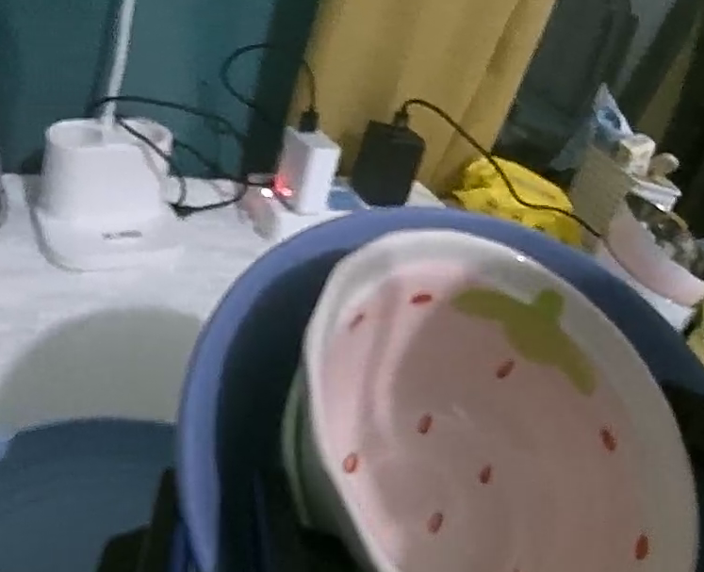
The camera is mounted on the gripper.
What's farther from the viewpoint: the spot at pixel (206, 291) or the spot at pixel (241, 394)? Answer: spot at pixel (206, 291)
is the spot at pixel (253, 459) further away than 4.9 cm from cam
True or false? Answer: True.
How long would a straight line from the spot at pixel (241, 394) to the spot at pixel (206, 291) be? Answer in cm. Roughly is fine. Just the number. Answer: 26
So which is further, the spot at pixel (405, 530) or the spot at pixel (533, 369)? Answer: spot at pixel (533, 369)
